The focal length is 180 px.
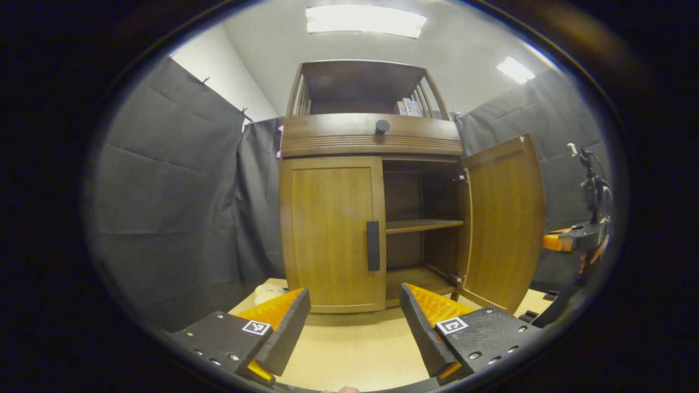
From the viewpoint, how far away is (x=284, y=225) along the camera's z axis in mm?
391

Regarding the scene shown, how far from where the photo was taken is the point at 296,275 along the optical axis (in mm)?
386

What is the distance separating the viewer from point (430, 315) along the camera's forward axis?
0.075m

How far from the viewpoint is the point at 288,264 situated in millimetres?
387

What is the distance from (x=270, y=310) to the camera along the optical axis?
0.273 ft
